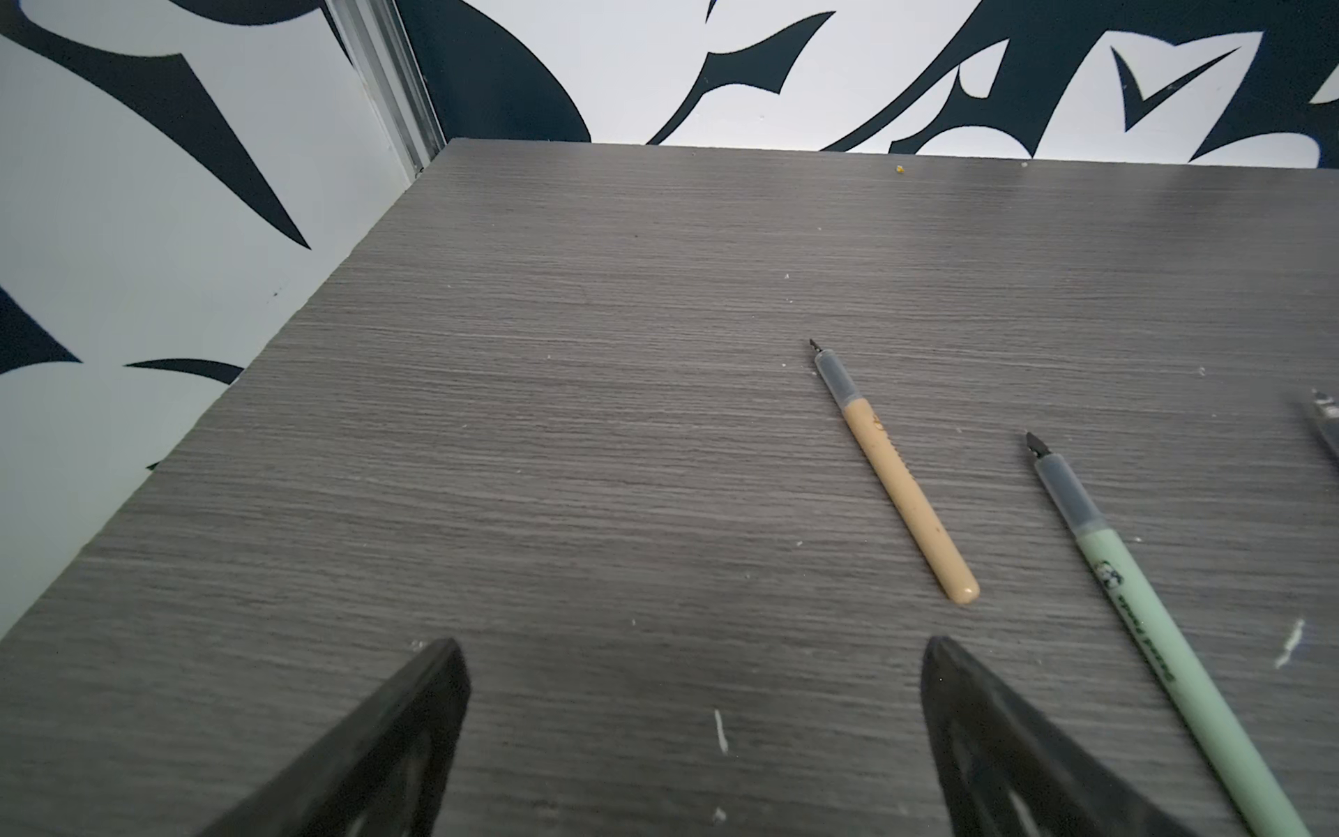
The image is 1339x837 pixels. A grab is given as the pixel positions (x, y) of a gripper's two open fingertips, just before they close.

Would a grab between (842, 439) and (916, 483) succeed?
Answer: No

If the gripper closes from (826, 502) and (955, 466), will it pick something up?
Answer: Yes

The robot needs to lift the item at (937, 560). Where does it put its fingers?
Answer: [[842, 469], [913, 451]]

